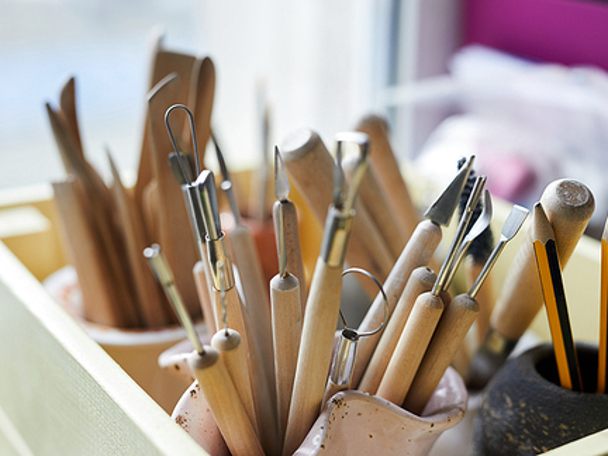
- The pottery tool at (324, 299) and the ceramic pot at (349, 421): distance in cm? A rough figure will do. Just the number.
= 7
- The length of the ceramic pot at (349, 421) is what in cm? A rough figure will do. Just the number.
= 12
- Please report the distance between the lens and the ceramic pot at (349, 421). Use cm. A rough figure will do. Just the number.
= 45
